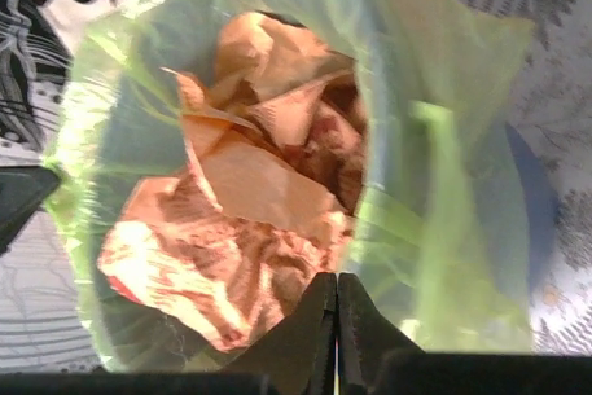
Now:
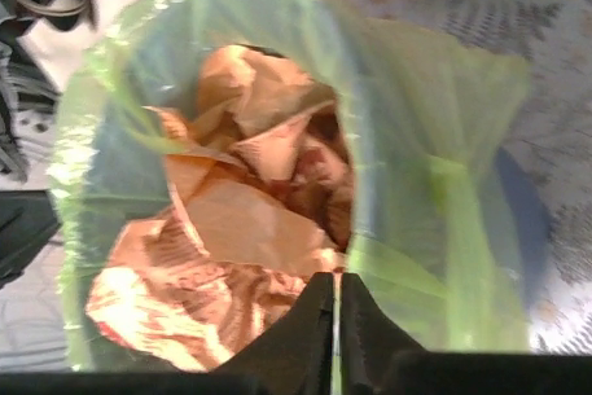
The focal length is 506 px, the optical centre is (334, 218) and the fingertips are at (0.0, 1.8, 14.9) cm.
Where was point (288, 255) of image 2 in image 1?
[298, 217]
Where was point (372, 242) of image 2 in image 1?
[381, 195]
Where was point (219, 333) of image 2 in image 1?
[227, 291]
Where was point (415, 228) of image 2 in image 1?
[422, 188]
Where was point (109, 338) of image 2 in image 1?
[119, 293]
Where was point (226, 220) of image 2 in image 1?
[239, 179]
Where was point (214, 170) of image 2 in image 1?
[229, 133]
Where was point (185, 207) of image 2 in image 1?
[201, 164]
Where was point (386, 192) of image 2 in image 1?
[396, 146]
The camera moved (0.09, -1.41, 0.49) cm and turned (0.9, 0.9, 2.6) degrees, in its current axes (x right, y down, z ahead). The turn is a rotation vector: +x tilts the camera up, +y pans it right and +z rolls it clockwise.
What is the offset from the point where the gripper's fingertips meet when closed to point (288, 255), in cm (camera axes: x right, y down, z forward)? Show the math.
Match in image 1: (298, 217)
Lens distortion: small
With the camera's turn undone = (298, 217) rotated by (-0.9, -0.9, -2.6) degrees = (290, 227)
Disparity in y = 227 − 255 = -28 px
Pixels from centre = 227 − 218 = 9 px
Depth = (focal length × move down − pixels from centre × move ahead) / disparity = (506 × (-1.41) − 9 × 0.49) / (-28) = (-713.46 − 4.41) / (-28) = -717.87 / (-28) = 25.6 cm
Right of the camera = (x − centre x) × depth / focal length = (288 − 334) × 25.6 / 506 = -2.3 cm
Down from the camera = (y − centre y) × depth / focal length = (255 − 218) × 25.6 / 506 = 1.9 cm
From the fingertips = (right, down, depth) − fingertips = (-2.3, 1.9, 25.6) − (0.0, 1.8, 14.9) = (-2.3, 0.1, 10.7) cm
Between the fingers? no
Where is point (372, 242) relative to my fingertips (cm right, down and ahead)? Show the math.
Match in image 1: (381, 195)
Lens distortion: small
With the camera's turn undone = (381, 195) rotated by (-0.9, -0.9, -2.6) degrees = (372, 201)
Disparity in y = 201 − 242 = -41 px
Pixels from centre = 201 − 218 = -17 px
Depth = (focal length × move down − pixels from centre × move ahead) / disparity = (506 × (-1.41) − (-17) × 0.49) / (-41) = (-713.46 − (-8.33)) / (-41) = -705.13 / (-41) = 17.2 cm
Right of the camera = (x − centre x) × depth / focal length = (372 − 334) × 17.2 / 506 = 1.3 cm
Down from the camera = (y − centre y) × depth / focal length = (242 − 218) × 17.2 / 506 = 0.8 cm
From the fingertips = (right, down, depth) − fingertips = (1.3, 0.8, 17.2) − (0.0, 1.8, 14.9) = (1.3, -1.0, 2.3) cm
Between the fingers? no
